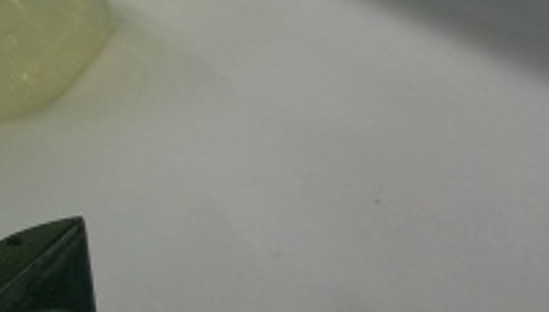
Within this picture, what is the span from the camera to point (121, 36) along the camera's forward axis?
0.693 feet

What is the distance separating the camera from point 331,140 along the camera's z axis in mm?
173

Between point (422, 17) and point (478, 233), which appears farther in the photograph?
point (422, 17)

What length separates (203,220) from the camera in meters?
0.163

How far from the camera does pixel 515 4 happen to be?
0.195m

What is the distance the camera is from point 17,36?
0.219 metres

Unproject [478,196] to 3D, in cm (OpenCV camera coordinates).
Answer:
(5.6, 1.1, 15.5)

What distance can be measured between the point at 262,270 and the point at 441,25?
0.103 metres

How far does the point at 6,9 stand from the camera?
0.748 ft

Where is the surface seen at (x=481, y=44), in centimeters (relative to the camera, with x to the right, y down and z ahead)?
(6.7, -3.6, 18.6)

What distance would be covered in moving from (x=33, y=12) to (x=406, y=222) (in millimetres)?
160

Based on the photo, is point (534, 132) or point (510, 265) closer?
point (510, 265)

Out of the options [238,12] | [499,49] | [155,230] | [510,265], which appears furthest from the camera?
[238,12]

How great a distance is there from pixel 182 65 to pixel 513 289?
0.125m

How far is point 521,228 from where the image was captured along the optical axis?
0.484ft

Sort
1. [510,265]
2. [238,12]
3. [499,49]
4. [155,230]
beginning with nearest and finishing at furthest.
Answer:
1. [510,265]
2. [155,230]
3. [499,49]
4. [238,12]

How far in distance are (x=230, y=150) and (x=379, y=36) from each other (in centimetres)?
6.4

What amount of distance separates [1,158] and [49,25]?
0.059 m

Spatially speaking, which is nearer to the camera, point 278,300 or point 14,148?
point 278,300

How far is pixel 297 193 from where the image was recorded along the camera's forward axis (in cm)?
16.4

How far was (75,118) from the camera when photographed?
0.628ft

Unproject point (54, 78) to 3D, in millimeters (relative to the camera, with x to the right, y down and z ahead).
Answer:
(-74, -26, 204)

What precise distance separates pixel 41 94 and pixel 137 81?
33 mm
